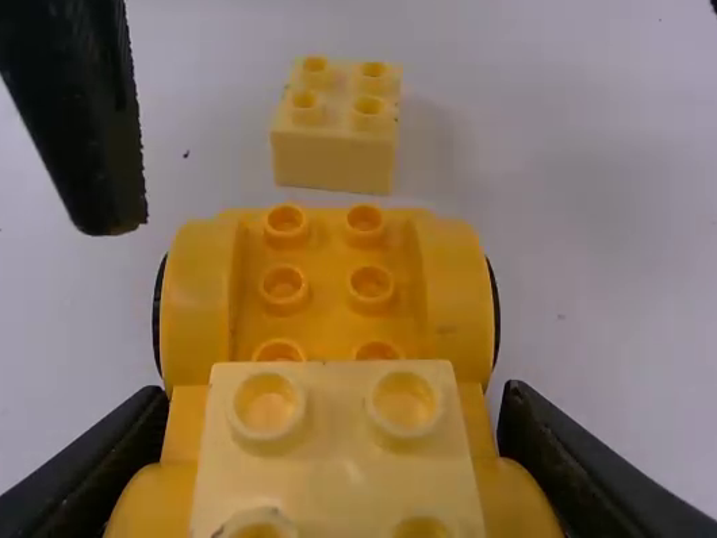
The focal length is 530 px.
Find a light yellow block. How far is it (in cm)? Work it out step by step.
Pixel: (334, 154)
Opposite edges: (329, 189), (341, 62)
Span in pixels = √((341 − 329)² + (189 − 62)²) = 128 px
Physical span ≈ 3.7 cm
Depth = focal length × physical span ÷ span in pixels = 530 × 3.7 ÷ 128 = 15.3 cm
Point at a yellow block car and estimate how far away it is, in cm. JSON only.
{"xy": [328, 302], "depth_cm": 9.6}
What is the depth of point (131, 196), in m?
0.065
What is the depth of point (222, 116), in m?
0.171
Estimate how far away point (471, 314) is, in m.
0.087
